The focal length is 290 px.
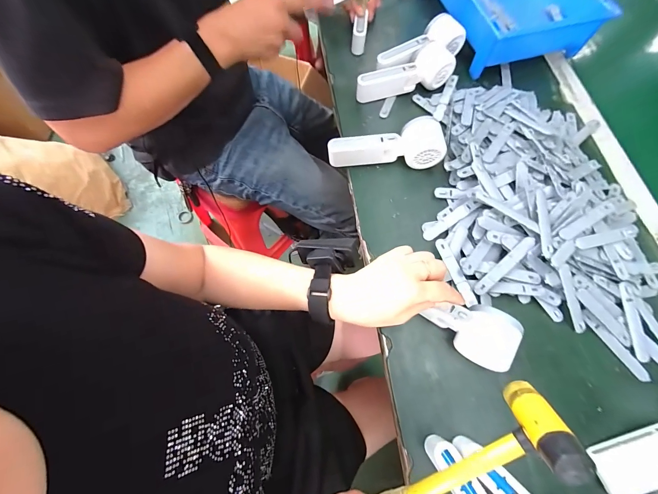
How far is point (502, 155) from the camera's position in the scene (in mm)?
414

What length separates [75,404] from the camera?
0.617 feet

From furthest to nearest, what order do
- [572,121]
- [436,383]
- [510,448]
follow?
[572,121], [436,383], [510,448]

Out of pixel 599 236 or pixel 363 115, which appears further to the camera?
pixel 363 115

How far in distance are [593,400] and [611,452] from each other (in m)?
0.049

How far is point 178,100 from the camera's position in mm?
427

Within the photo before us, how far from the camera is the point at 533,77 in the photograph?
0.531 m

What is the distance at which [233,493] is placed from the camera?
0.209m

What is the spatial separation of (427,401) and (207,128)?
616 mm

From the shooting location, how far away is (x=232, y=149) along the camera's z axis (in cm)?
61.8

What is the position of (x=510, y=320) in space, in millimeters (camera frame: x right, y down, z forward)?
(198, 80, 312)

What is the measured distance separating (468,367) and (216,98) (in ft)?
2.018

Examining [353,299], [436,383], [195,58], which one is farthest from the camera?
[195,58]

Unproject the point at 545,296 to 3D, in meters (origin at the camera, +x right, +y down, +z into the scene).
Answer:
(0.269, 0.061, 0.353)

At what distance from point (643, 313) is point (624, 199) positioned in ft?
0.561

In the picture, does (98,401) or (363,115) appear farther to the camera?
(363,115)

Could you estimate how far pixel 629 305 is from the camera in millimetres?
356

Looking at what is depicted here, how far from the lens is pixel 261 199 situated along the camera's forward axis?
0.658 m

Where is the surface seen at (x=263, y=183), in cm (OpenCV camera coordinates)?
(-14.3, -13.7, 61.9)

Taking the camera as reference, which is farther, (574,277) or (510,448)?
(574,277)

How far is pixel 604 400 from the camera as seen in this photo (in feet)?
1.092

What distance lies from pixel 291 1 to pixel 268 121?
283 millimetres

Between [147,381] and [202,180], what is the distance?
1.814 feet
